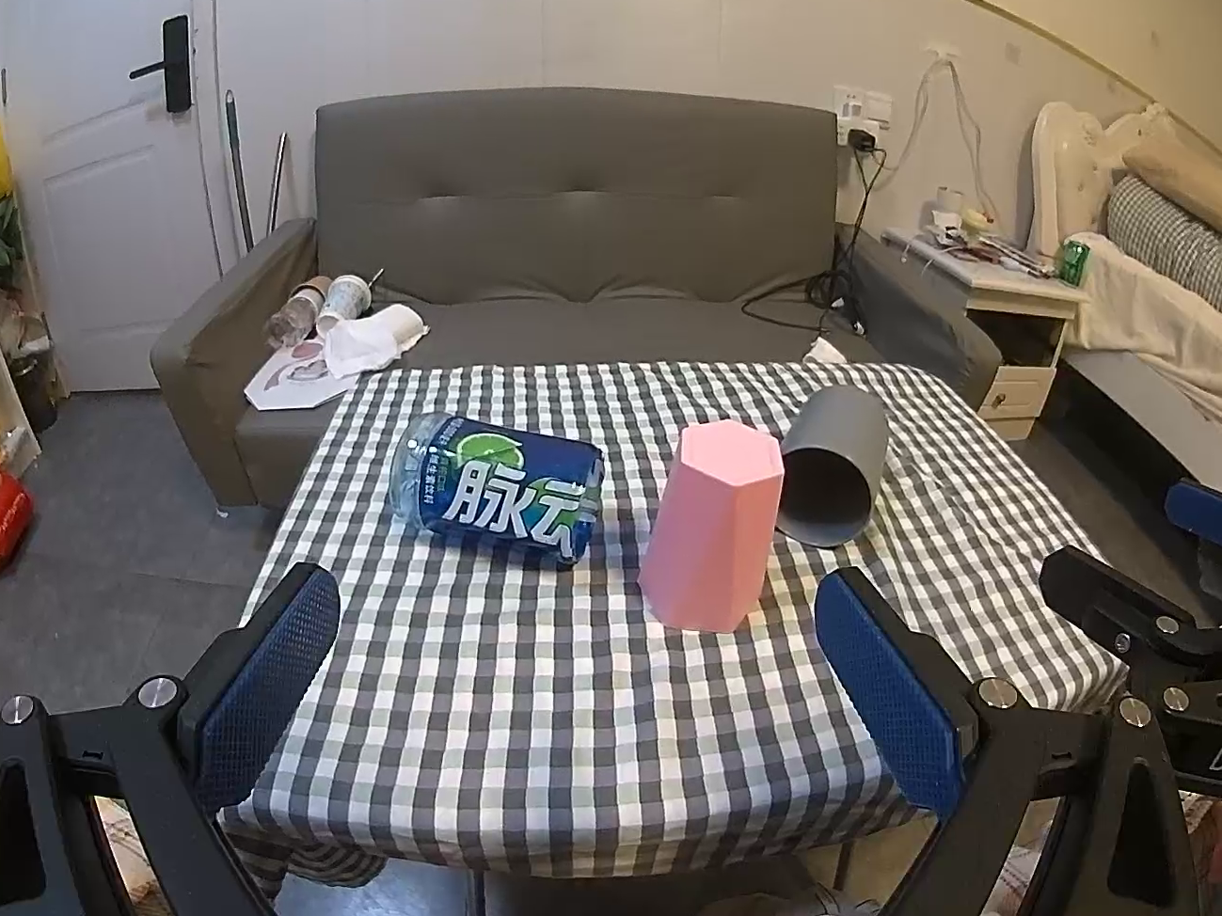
Operator: Which would a lidar pulse from the camera bounce back from sooner: the nightstand @ x=1023, y=310 or the blue-labelled plastic bottle @ x=458, y=476?
Robot: the blue-labelled plastic bottle
Operator: If the pink hexagonal cup @ x=704, y=560 and the nightstand @ x=1023, y=310 got mixed up and traded places, where would the pink hexagonal cup @ x=704, y=560 sit relative to the nightstand @ x=1023, y=310 afterward, right or left?
Robot: right
Operator: If the nightstand @ x=1023, y=310 must end up exactly halfway across the photo, which way does it travel, left or right?
Robot: left
Operator: If the grey round cup @ x=834, y=442 and the blue-labelled plastic bottle @ x=458, y=476 traded places in a tray, with the blue-labelled plastic bottle @ x=458, y=476 moving to where the grey round cup @ x=834, y=442 is, which way in the image would the blue-labelled plastic bottle @ x=458, y=476 move, right or left?
Robot: right
Operator: Which direction, left or right, must x grow across the image so that the pink hexagonal cup @ x=704, y=560 gets a smaller x than the blue-labelled plastic bottle @ x=458, y=476?
Robot: left
